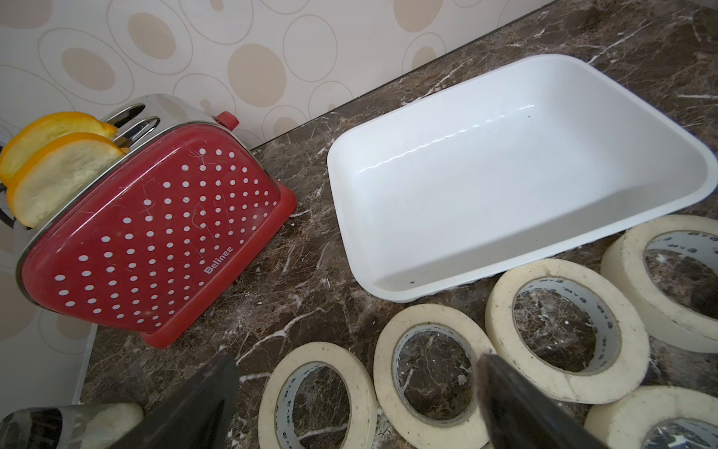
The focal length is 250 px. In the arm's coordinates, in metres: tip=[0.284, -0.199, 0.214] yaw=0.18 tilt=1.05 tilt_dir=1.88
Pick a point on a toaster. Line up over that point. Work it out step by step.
Toaster: pixel (156, 249)
Where the gripper would land: (400, 385)
Offset right in the picture ≈ -0.248 m
Offset up in the picture ≈ 0.120 m
Picture right, in the arm's axes = (cos(yaw), sin(yaw)) = (cos(0.18), sin(0.18)) = (0.984, 0.179)
Picture up, in the arm's axes = (-sin(yaw), cos(yaw)) = (-0.179, 0.984)
Move = offset right × picture right + offset up × picture up = -0.248 × (0.984, 0.179) + 0.120 × (-0.179, 0.984) = (-0.266, 0.074) m
New position = tip + move = (0.284, -0.199) + (-0.266, 0.074) = (0.018, -0.125) m
Distance to move = √((-0.266)² + 0.074²) = 0.276 m
Lined up before the move (within 0.02 m)? 0.276 ≥ 0.02, so no
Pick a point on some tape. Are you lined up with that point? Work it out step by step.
Tape: pixel (500, 318)
Where the gripper would land: (400, 385)
Offset right in the picture ≈ 0.100 m
Offset up in the picture ≈ 0.049 m
Picture right, in the arm's axes = (cos(yaw), sin(yaw)) = (cos(0.18), sin(0.18)) = (0.984, 0.179)
Picture up, in the arm's axes = (-sin(yaw), cos(yaw)) = (-0.179, 0.984)
Move = offset right × picture right + offset up × picture up = 0.100 × (0.984, 0.179) + 0.049 × (-0.179, 0.984) = (0.090, 0.066) m
New position = tip + move = (0.284, -0.199) + (0.090, 0.066) = (0.374, -0.133) m
Distance to move = √(0.090² + 0.066²) = 0.112 m
Lined up (within 0.02 m)? 0.112 ≥ 0.02, so no
